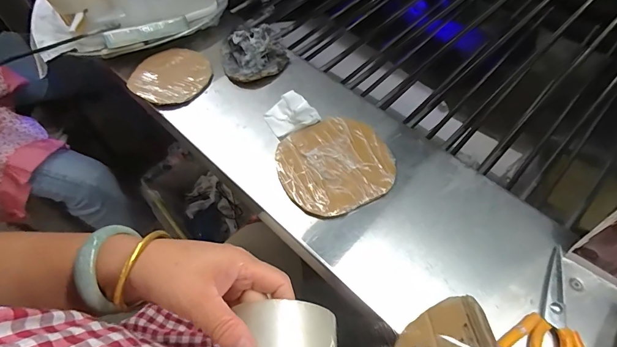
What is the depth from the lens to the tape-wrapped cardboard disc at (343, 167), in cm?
50.3
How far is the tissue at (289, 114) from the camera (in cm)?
54.4
